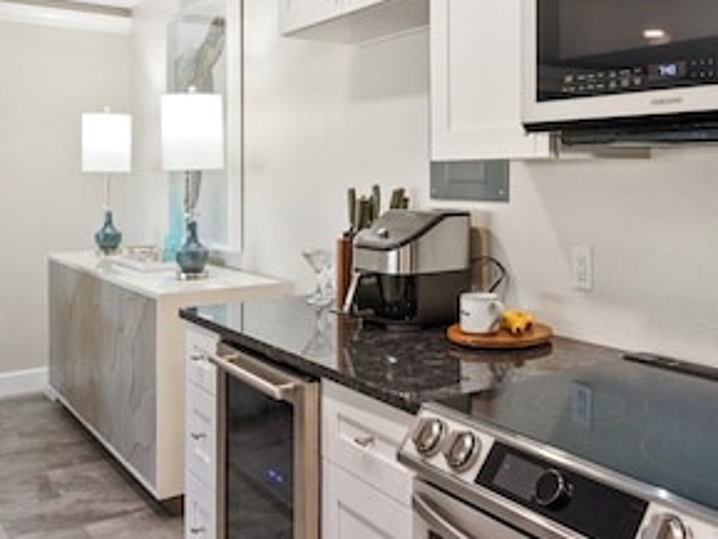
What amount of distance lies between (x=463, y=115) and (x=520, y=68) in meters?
0.28

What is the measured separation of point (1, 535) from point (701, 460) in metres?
2.96

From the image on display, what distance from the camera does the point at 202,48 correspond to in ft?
14.5

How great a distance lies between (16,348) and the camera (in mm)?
5496

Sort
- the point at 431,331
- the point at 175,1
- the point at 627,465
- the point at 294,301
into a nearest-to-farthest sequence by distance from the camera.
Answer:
the point at 627,465, the point at 431,331, the point at 294,301, the point at 175,1

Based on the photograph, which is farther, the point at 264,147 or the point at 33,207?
the point at 33,207

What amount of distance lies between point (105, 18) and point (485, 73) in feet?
14.1

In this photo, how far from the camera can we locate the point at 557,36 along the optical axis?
5.22 ft

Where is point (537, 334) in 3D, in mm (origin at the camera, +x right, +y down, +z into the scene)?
(450, 160, 2027)

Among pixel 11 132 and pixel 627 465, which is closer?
pixel 627 465

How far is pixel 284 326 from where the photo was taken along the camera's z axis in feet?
7.83

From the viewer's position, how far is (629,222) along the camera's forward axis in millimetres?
1884

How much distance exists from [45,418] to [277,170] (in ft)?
7.37

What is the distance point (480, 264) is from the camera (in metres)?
2.35

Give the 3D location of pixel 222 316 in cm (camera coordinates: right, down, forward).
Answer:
(-39, 13, 254)

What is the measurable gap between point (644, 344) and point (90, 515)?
2.52 meters

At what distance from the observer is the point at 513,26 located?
1.77 metres

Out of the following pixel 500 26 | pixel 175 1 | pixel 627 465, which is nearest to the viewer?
pixel 627 465

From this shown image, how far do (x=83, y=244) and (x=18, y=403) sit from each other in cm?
104

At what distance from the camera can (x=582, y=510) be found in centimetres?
114

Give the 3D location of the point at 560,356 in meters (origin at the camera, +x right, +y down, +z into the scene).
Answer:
(0.48, 0.20, 1.90)

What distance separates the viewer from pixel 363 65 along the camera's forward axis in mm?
2946

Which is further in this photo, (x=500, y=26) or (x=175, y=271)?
(x=175, y=271)
